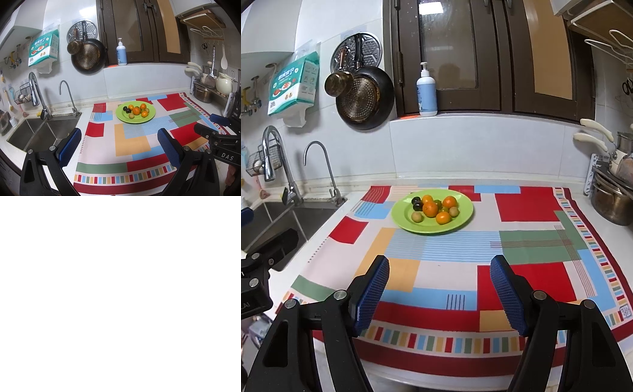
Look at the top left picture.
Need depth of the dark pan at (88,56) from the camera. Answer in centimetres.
46.3 cm

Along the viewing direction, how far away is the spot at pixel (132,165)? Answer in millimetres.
242 mm

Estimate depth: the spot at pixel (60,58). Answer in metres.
0.478 m

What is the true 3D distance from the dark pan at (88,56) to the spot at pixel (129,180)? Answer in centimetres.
59.3 cm

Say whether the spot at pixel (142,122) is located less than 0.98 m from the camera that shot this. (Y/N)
Y

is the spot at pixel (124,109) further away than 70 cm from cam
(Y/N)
N

